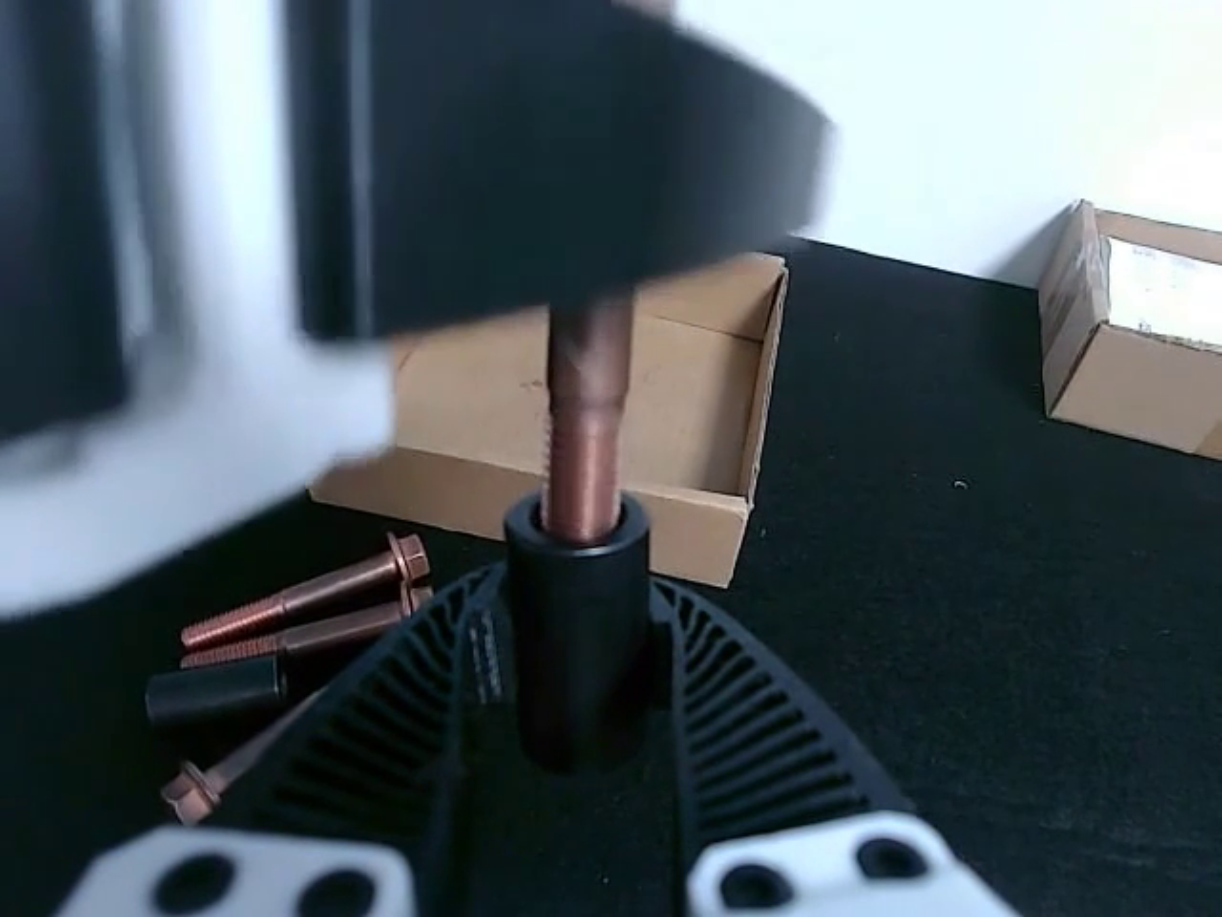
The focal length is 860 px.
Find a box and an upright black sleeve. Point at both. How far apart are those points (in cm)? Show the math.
Box: at (659, 411), depth ≈ 36.0 cm
Upright black sleeve: at (579, 642), depth ≈ 11.6 cm
Difference in the image plane ≈ 4.8 cm
Depth difference = 36.0 - 11.6 = 24.4 cm
Straight-line distance = √(difference in the image plane² + depth difference²) = √(4.8² + 24.4²) = 24.9 cm
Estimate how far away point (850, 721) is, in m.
0.264
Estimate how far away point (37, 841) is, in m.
0.219
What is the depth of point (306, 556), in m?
0.292
